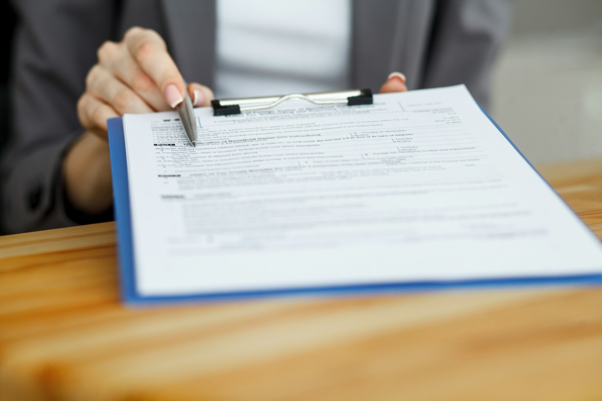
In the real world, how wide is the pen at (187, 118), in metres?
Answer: 0.009 m, roughly.
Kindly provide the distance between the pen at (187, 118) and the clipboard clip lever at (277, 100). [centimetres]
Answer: About 6.1 cm.
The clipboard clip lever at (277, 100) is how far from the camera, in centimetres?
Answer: About 40.0 cm.
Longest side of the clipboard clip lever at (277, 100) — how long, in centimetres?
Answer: Maybe 10.3 cm.
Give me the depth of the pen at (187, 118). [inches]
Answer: Looks like 14.7 in.
